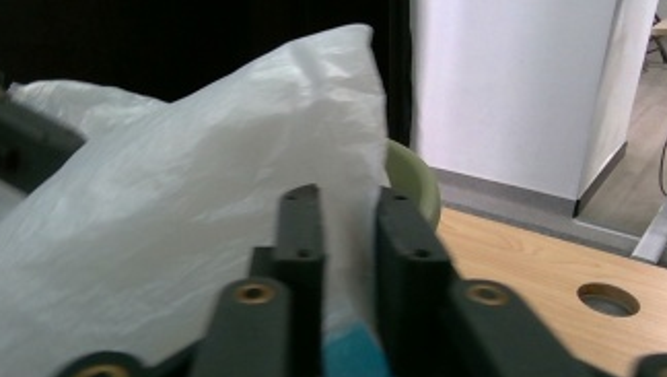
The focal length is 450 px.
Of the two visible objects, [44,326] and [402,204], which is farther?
[44,326]

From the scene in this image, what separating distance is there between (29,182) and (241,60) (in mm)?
1462

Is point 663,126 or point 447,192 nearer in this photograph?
point 447,192

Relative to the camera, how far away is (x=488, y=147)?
1889 millimetres

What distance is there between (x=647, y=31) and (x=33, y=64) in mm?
2226

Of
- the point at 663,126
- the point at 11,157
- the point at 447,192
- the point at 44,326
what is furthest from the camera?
the point at 663,126

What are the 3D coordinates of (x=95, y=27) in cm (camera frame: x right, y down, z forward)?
(-62.4, -42.2, 113.8)

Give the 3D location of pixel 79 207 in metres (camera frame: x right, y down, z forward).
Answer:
(-0.076, 0.006, 0.129)

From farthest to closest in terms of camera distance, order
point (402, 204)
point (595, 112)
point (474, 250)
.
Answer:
point (595, 112), point (474, 250), point (402, 204)

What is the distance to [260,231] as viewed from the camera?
10.0 cm

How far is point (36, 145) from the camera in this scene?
5.63 inches

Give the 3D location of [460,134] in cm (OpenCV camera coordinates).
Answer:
(53.2, -22.6, 193.9)

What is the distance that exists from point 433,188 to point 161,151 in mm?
144

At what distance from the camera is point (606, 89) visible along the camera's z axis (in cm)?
167.3

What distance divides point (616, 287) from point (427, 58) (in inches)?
62.30

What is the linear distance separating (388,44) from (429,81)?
49.3 cm

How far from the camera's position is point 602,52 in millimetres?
1556

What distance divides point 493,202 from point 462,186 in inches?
5.92

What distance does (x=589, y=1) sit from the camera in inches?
59.95

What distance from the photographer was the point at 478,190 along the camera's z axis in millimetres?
1973

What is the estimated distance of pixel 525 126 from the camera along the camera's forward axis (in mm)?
1778

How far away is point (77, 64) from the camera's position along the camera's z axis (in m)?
1.13

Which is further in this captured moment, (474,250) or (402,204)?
(474,250)
